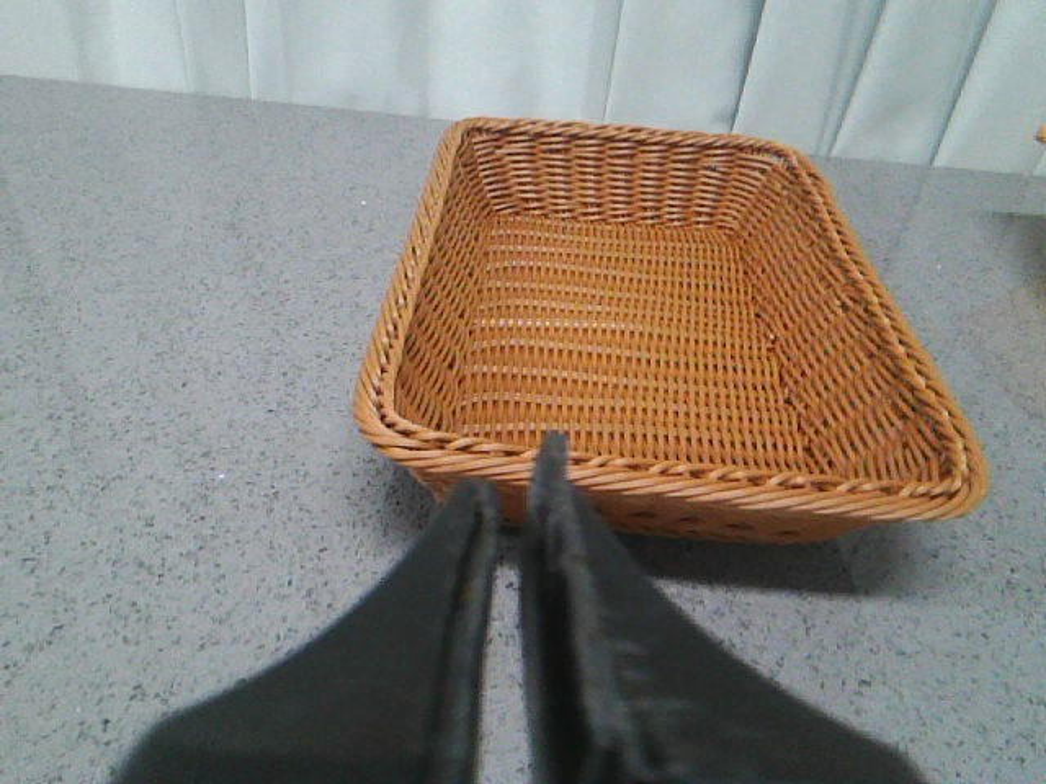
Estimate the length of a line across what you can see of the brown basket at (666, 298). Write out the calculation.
Real size ≈ 24.2 cm
Edges: (383, 308), (925, 354)
Size in pixels = √((925 − 383)² + (354 − 308)²) = 544 px
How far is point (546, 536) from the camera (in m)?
0.09
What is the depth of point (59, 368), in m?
0.40
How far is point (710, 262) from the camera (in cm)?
52.3
